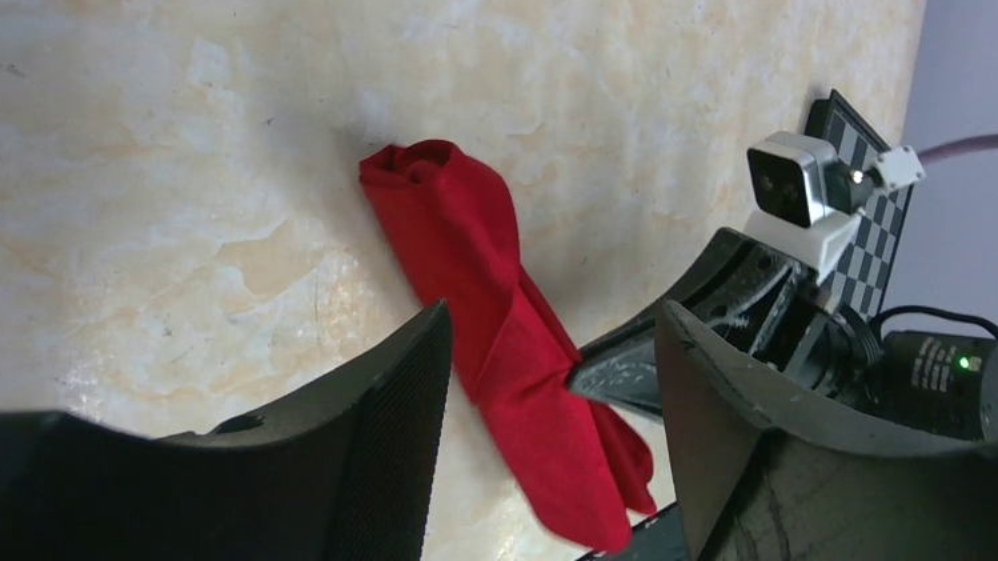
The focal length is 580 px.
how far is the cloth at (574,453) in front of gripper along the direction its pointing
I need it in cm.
about 2.4cm
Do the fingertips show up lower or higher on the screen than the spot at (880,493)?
higher
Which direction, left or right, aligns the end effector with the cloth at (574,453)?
right
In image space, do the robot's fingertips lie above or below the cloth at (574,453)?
above
